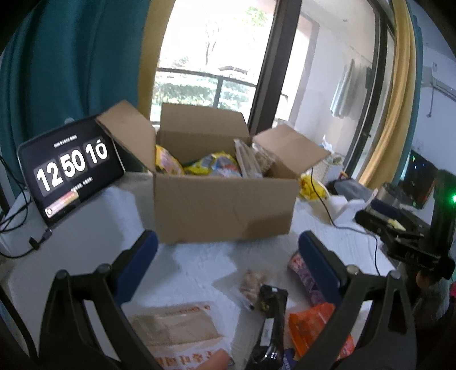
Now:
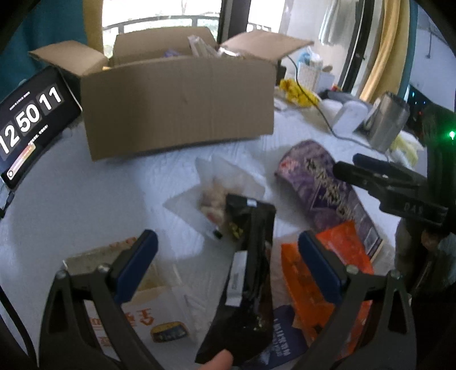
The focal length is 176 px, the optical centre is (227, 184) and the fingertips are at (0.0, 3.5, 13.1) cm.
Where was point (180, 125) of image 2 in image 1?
[228, 229]
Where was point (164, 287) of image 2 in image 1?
[219, 338]
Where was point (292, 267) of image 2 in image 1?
[295, 326]
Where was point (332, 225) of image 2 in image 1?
[322, 302]
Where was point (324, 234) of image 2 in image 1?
[316, 308]
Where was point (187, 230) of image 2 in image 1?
[229, 302]
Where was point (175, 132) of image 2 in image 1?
[223, 234]
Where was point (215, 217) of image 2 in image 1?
[251, 297]
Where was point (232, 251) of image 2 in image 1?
[263, 318]
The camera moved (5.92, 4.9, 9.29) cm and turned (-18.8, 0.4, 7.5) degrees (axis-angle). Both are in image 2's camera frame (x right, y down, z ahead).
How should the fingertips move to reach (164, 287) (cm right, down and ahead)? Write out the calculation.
Match in image 1: (219, 338)
Lens distortion: too large to triangulate
Estimated depth ≈ 11.1 cm
Right of the camera ≈ -4.8 cm
Down from the camera ≈ 7.9 cm
From the fingertips = (right, down, depth) - fingertips = (-4.8, 7.9, 11.1) - (0.0, 3.5, 13.1) = (-4.8, 4.4, -2.0) cm
Would closing now pinch that exact spot? no
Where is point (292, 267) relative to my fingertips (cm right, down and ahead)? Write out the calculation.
Match in image 1: (295, 326)
Lens distortion: too large to triangulate
Estimated depth ≈ 11.9 cm
Right of the camera ≈ 5.1 cm
Down from the camera ≈ 6.4 cm
From the fingertips = (right, down, depth) - fingertips = (5.1, 6.4, 11.9) - (0.0, 3.5, 13.1) = (5.1, 2.9, -1.2) cm
Would closing now pinch that exact spot? no
